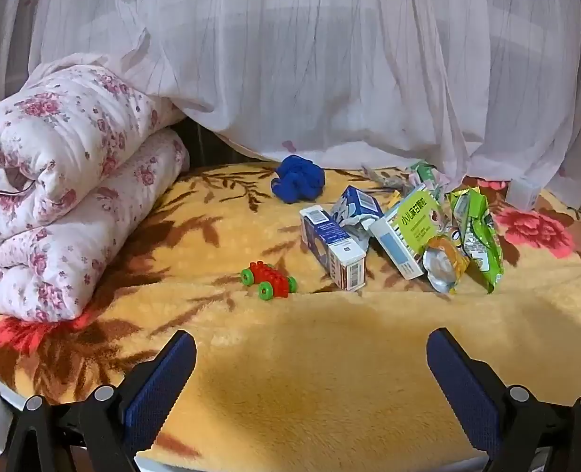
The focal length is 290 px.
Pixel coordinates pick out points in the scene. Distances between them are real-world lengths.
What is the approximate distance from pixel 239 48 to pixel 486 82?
55.2cm

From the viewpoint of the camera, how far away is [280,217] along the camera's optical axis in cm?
46.1

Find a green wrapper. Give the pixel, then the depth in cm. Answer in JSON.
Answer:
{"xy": [476, 236], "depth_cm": 30.9}

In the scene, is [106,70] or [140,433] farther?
[106,70]

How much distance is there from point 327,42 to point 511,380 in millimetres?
651

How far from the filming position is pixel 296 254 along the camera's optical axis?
0.382m

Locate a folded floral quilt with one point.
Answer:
(43,184)

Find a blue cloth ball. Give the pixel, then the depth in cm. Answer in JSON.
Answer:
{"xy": [299, 179], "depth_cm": 48.9}

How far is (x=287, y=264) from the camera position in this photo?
1.208ft

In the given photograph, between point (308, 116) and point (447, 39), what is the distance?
1.293 ft

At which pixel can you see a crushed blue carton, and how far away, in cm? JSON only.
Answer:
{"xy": [358, 207], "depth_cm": 36.5}

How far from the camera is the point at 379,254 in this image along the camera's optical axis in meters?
0.383

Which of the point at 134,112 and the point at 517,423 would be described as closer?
the point at 517,423

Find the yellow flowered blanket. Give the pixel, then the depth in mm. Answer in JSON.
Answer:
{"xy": [311, 372], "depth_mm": 210}

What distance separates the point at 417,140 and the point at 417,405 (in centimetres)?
57.9

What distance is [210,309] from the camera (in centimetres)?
28.7

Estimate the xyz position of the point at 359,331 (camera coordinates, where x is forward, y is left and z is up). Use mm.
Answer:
(248, -63, -86)

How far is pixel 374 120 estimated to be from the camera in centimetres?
61.1

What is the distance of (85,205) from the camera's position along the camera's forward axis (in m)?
0.336

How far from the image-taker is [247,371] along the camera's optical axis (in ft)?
0.698

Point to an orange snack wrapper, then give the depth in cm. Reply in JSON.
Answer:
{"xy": [445, 264], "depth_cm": 28.5}

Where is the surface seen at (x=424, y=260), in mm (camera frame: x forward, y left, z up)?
(302, -152, -26)

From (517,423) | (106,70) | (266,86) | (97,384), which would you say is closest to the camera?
(517,423)
